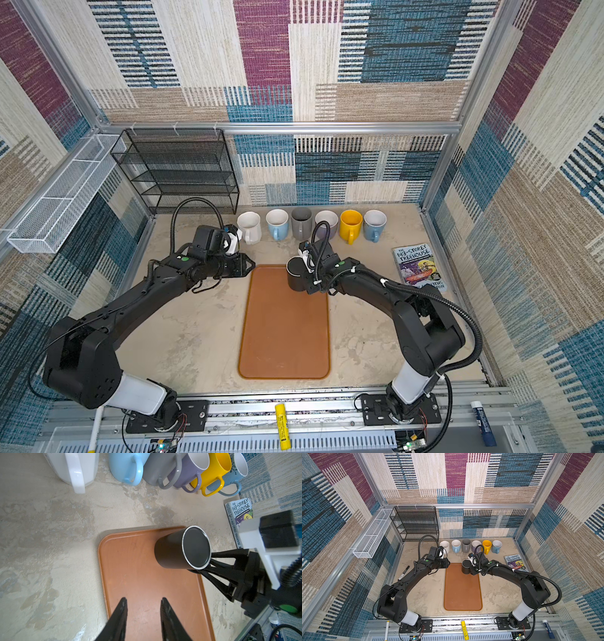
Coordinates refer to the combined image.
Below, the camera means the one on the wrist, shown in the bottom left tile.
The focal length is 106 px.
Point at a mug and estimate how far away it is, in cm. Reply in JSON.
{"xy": [170, 550], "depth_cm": 21.9}
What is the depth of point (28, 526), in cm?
18.1
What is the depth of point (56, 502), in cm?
20.3
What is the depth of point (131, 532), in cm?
24.3
